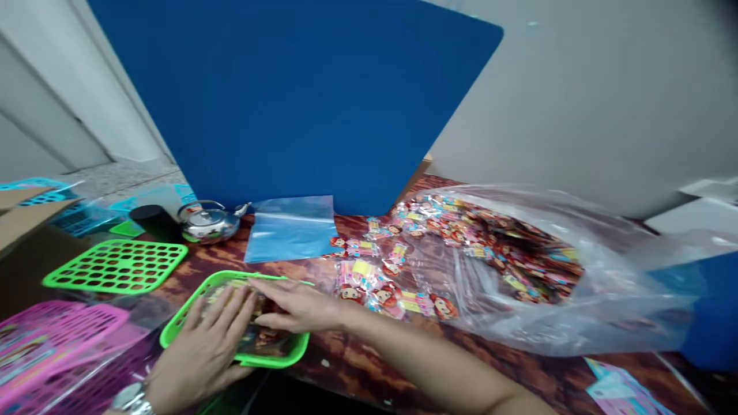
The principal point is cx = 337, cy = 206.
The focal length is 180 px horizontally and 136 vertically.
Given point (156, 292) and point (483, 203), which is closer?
point (156, 292)

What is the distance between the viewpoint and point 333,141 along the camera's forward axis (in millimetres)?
655

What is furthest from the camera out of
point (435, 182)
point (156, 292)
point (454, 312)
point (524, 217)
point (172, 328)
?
point (435, 182)

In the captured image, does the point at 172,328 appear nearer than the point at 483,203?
Yes

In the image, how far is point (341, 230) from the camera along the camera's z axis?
596 millimetres

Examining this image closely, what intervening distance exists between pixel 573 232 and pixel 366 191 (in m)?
0.690

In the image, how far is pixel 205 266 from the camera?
0.436 meters

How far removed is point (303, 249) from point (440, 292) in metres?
0.384

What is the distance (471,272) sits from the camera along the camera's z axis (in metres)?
0.524

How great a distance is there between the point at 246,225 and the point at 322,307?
0.417 metres

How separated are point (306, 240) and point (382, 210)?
0.306 metres

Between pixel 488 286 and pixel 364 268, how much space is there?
33.8cm

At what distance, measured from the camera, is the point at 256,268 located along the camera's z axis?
0.449m

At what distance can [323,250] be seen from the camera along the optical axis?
0.512 m

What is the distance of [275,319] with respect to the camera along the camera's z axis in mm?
250

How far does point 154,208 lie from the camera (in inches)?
15.82

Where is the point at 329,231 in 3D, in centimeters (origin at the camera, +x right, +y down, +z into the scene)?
(-2.7, 10.8, 58.4)

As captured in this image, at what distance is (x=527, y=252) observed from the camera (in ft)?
1.933

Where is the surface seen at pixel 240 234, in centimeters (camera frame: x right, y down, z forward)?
(-28.4, 11.1, 52.6)

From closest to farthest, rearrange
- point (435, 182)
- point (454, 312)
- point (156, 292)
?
1. point (156, 292)
2. point (454, 312)
3. point (435, 182)

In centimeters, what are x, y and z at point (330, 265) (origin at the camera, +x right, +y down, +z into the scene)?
(-2.2, 20.9, 48.3)

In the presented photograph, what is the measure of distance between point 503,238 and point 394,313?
21.08 inches

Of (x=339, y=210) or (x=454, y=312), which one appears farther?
(x=339, y=210)
